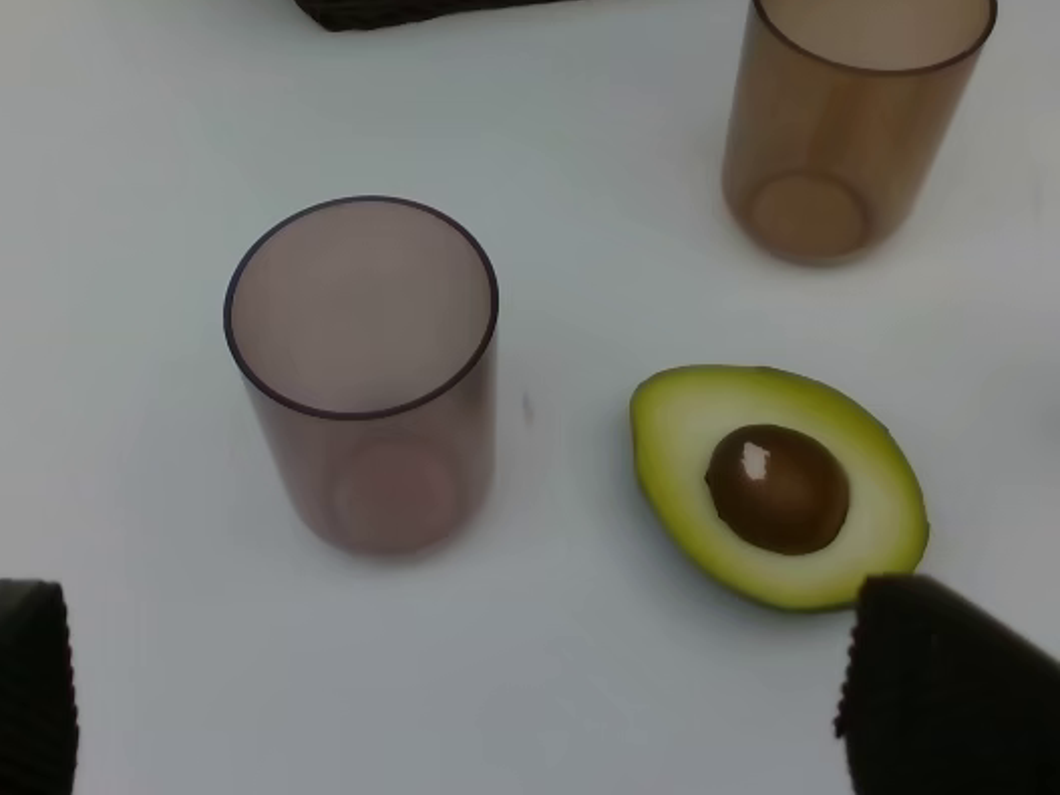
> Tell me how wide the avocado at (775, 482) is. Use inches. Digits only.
3.0
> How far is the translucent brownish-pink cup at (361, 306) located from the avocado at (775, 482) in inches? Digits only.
5.1
